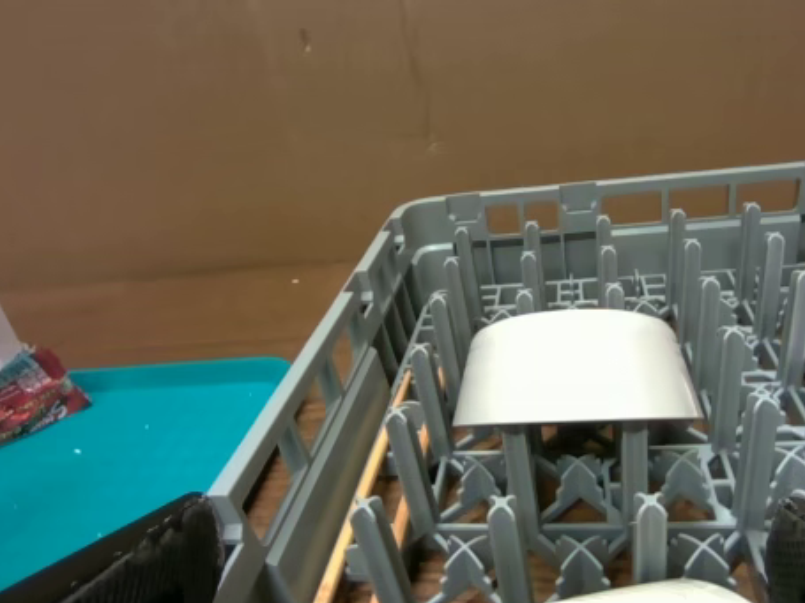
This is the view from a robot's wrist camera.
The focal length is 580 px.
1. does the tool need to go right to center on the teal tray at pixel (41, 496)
No.
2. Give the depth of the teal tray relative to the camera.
37.7 centimetres.
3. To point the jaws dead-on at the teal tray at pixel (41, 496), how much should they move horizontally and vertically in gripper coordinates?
Left 29.9 centimetres and down 19.4 centimetres.
